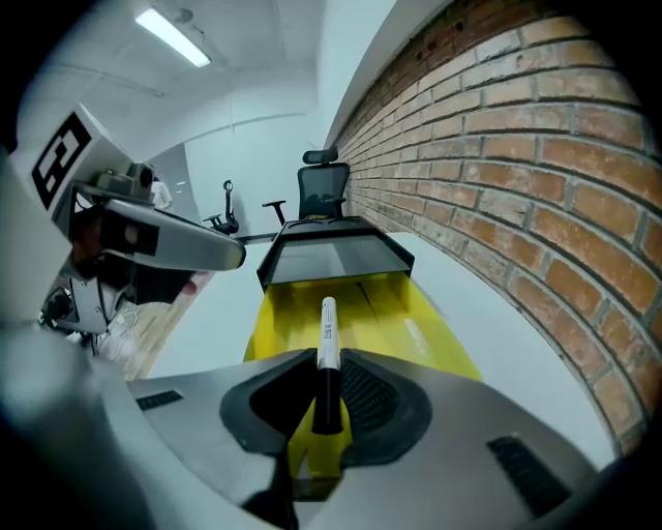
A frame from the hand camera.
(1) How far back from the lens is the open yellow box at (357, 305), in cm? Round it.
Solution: Approximately 22 centimetres
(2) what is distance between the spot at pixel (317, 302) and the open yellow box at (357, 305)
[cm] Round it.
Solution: Approximately 6 centimetres
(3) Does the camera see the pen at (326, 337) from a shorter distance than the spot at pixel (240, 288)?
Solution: Yes
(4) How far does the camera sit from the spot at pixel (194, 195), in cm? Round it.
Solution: Approximately 217 centimetres
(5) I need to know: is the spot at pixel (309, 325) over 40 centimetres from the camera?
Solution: No
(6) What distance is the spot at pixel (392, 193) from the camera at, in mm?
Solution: Approximately 616 millimetres
